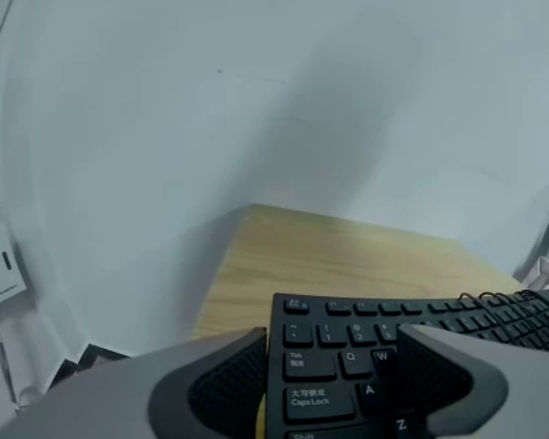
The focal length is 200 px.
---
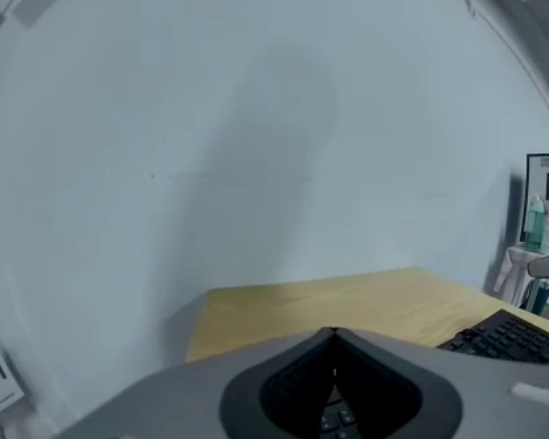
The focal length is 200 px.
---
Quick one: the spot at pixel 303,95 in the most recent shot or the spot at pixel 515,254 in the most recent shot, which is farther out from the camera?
the spot at pixel 515,254 in the most recent shot
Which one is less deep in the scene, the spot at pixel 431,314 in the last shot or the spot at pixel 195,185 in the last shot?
the spot at pixel 431,314 in the last shot
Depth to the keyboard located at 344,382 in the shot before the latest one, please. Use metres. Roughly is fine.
0.07 m
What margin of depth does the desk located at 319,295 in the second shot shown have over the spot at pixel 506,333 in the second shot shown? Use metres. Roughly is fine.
0.26 m
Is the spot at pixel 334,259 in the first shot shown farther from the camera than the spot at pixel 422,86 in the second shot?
no
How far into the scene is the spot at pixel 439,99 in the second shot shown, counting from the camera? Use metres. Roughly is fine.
0.47 m
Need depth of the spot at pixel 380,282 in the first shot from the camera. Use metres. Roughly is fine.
0.22 m
